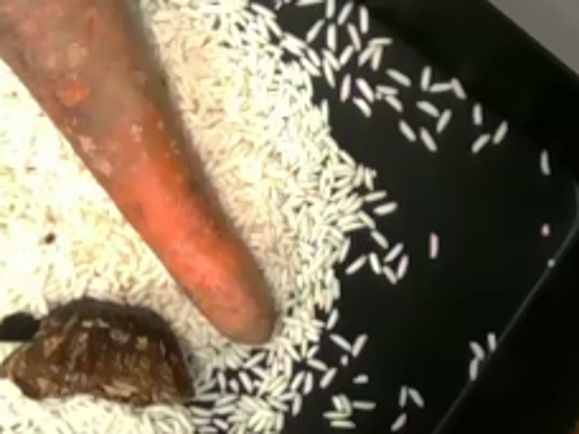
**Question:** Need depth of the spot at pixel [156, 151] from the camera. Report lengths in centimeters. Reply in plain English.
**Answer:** Around 19.2 centimeters.

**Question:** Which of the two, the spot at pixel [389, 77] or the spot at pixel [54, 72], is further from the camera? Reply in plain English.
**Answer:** The spot at pixel [389, 77], I'd say.

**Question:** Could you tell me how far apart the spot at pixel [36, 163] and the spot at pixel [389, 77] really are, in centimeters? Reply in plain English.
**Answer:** I'd say 9.3 centimeters.

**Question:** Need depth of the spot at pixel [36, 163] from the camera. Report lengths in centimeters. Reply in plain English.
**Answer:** It's 21.3 centimeters away.

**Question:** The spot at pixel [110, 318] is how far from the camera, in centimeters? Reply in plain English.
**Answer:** The spot at pixel [110, 318] sits about 20.7 centimeters away.

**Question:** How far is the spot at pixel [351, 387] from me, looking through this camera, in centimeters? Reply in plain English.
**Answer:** Its depth is about 23.4 centimeters.

